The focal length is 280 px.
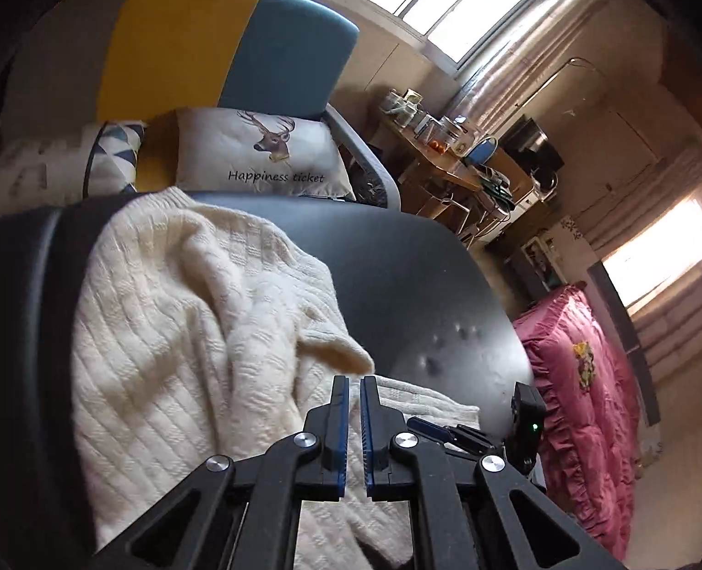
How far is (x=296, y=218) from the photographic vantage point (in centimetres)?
45.1

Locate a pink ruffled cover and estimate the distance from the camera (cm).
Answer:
(560, 384), 76.7 cm

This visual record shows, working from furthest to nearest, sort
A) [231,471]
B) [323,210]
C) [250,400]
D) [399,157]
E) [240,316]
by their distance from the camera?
[399,157] > [323,210] > [240,316] > [250,400] > [231,471]

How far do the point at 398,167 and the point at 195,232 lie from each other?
4.840ft

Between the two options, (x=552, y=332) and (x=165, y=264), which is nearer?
(x=165, y=264)

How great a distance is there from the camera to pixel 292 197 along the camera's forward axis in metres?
0.481

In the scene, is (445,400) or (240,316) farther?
(445,400)

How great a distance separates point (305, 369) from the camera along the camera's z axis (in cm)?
26.5

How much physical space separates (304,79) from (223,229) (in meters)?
0.706

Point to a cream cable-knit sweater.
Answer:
[183,318]

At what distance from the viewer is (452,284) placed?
602mm

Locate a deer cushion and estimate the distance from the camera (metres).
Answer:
(261, 158), 0.647 metres

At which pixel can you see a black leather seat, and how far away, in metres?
(421, 281), 0.539 metres

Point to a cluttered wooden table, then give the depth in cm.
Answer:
(444, 148), 122.5 cm

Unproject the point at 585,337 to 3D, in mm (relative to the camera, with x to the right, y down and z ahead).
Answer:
(1216, 243, 1072)

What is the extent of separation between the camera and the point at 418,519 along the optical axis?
0.047 m

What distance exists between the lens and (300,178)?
0.731 metres

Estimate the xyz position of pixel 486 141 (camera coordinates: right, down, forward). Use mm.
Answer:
(895, -982, 1555)

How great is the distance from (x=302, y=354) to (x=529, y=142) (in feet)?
8.438

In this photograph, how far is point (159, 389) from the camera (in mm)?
190

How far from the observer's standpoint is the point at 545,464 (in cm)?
76.2

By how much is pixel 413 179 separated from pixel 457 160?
1.572 feet
